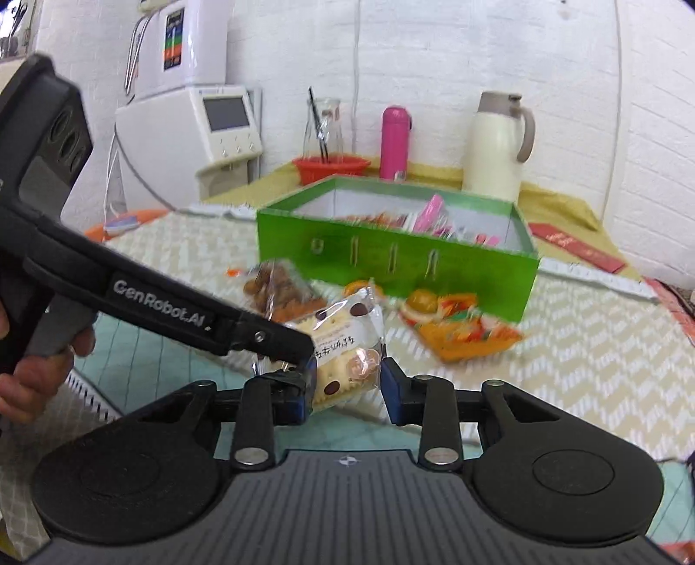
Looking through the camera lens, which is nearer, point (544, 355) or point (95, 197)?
point (544, 355)

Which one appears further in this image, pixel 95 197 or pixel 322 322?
pixel 95 197

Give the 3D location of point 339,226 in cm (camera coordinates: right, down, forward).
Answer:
(-0.9, -5.1, 29.4)

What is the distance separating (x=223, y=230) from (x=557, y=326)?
46.2cm

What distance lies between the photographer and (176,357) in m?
0.224

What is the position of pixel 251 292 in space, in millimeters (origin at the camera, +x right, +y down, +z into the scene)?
(-84, 8, 270)

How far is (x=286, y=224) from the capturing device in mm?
315

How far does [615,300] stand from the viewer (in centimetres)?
31.1

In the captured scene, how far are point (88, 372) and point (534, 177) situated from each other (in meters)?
0.868

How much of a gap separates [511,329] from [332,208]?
360 millimetres

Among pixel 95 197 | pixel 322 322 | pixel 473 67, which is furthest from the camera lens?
pixel 95 197

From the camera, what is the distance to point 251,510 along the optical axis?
0.039m

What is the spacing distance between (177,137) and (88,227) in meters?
0.499

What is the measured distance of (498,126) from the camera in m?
0.550

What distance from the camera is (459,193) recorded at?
0.435 m

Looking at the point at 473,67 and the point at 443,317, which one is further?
the point at 473,67

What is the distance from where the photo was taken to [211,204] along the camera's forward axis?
599 mm

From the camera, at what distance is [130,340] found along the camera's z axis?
0.769 ft

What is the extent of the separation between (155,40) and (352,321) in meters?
0.995

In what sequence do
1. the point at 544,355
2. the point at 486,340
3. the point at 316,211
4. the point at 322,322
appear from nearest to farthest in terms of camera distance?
the point at 322,322, the point at 486,340, the point at 544,355, the point at 316,211

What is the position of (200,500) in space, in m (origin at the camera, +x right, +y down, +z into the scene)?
(-0.024, 0.035, 0.039)

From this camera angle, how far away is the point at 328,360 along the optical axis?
14.6 cm

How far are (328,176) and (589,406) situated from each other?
0.629 metres
